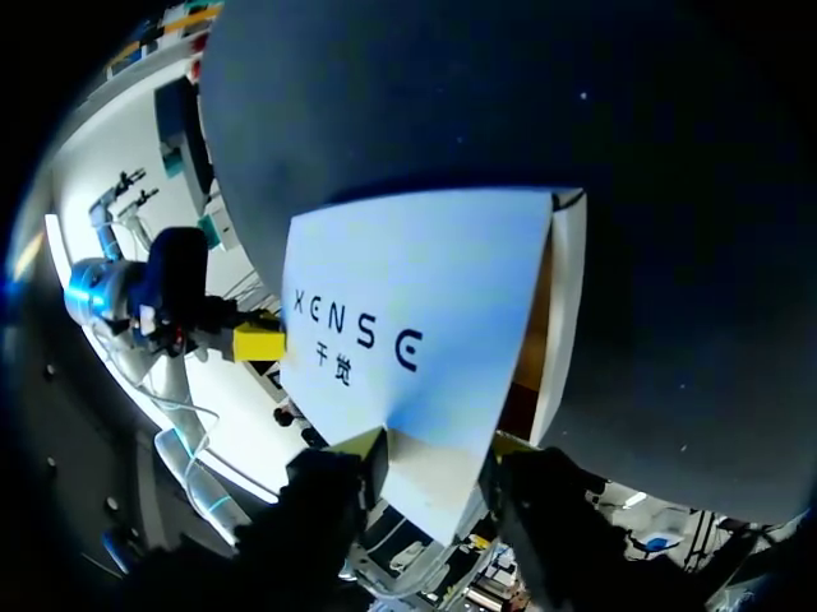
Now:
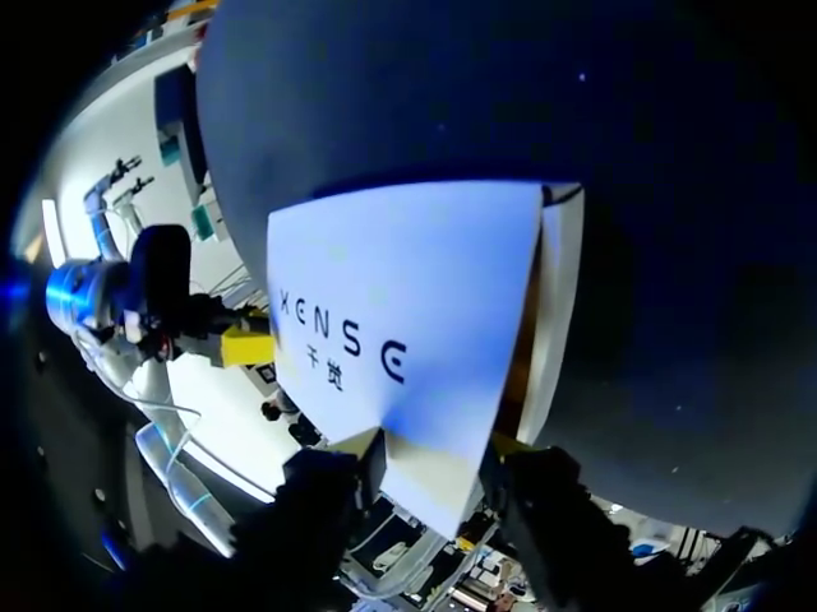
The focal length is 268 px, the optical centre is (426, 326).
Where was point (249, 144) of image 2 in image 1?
[259, 153]
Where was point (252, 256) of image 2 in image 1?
[264, 262]
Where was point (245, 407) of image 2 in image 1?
[258, 413]
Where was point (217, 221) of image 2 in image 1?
[224, 230]
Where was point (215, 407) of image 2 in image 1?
[230, 414]
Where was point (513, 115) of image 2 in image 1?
[517, 123]
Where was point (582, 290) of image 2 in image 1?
[587, 280]
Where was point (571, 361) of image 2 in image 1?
[580, 348]
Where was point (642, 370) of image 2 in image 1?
[647, 353]
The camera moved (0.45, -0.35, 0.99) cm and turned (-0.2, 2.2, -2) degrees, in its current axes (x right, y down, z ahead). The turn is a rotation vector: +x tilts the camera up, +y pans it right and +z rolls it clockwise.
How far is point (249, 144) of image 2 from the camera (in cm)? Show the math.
Same point in image 1: (259, 153)
Lens distortion: too large to triangulate
Depth by eye ≈ 20.4 cm
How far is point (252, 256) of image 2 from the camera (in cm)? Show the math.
Same point in image 1: (264, 262)
Lens distortion: too large to triangulate
Depth by eye ≈ 44.6 cm
